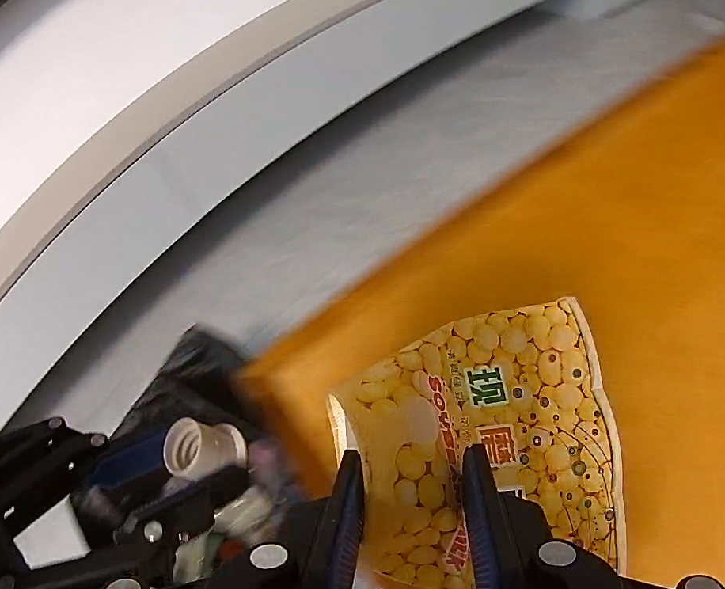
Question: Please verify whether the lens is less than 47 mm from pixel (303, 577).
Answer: no

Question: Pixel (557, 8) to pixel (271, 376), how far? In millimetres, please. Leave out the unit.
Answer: 1606

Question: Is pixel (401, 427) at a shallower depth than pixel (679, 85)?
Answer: yes

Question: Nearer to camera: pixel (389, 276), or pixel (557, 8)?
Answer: pixel (389, 276)

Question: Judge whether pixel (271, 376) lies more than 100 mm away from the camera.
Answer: yes

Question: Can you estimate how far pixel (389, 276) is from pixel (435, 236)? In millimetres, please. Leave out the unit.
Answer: 37

